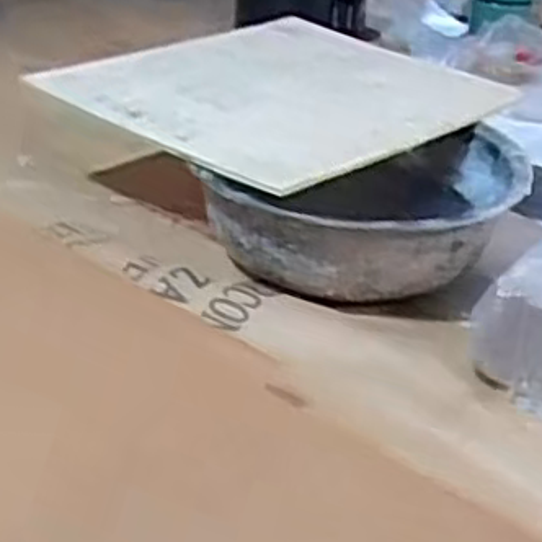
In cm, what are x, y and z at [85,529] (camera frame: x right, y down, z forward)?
(-7.6, 10.6, 39.2)

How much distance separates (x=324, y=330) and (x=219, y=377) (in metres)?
0.108

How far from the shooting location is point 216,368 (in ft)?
1.568

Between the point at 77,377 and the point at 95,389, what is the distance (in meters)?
0.011

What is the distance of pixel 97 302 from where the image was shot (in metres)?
0.499

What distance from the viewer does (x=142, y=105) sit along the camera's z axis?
0.660 metres

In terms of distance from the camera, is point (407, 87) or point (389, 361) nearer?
point (389, 361)

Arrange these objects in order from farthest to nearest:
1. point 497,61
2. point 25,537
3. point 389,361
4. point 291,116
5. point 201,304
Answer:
point 497,61 → point 291,116 → point 201,304 → point 389,361 → point 25,537

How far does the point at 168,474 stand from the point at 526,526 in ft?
0.541

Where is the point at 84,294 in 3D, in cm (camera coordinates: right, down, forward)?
(-9.5, 1.3, 50.3)

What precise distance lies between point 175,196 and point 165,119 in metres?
0.083

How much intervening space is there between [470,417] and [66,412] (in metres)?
0.206

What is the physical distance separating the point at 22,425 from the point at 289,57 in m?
0.441

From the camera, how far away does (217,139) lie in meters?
0.620

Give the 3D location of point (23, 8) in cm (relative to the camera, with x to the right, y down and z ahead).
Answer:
(-28.3, -29.9, 118.2)

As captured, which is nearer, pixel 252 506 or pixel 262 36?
pixel 252 506

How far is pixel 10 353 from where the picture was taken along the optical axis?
470 millimetres

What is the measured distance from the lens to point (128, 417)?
44.3cm

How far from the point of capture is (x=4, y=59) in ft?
3.224

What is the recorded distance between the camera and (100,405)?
1.465ft

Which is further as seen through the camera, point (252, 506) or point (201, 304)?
point (201, 304)

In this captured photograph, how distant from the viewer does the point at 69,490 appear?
0.408 meters

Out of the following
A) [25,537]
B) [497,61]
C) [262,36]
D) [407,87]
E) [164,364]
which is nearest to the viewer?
[25,537]
